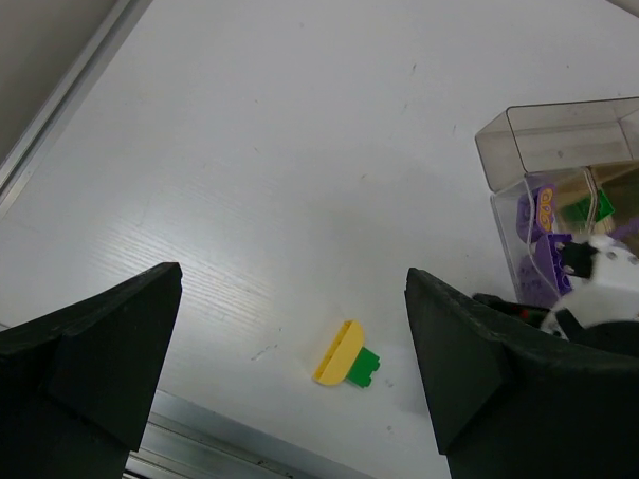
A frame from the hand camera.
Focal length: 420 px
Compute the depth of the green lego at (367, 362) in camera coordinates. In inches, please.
roughly 14.6 inches

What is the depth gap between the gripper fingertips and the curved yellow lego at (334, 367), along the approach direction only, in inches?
roughly 2.2 inches

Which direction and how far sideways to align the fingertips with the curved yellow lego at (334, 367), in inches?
right: 1.1 inches

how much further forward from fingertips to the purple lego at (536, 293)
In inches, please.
roughly 5.4 inches

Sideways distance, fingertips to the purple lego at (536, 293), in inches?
right: 9.4 inches

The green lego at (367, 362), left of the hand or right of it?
right

